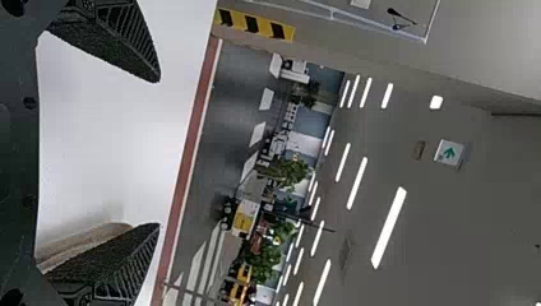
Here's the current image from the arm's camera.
the spot at x=198, y=111 z distance from camera = 2.9m
the spot at x=452, y=272 z distance from camera = 2.5m
the spot at x=403, y=221 z distance from camera = 3.6m
the spot at x=356, y=119 z distance from camera = 8.5m
the spot at x=363, y=107 z distance from camera = 8.0m
the spot at x=461, y=273 z distance from camera = 2.3m
the spot at x=198, y=111 / the spot at x=356, y=119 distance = 6.6m
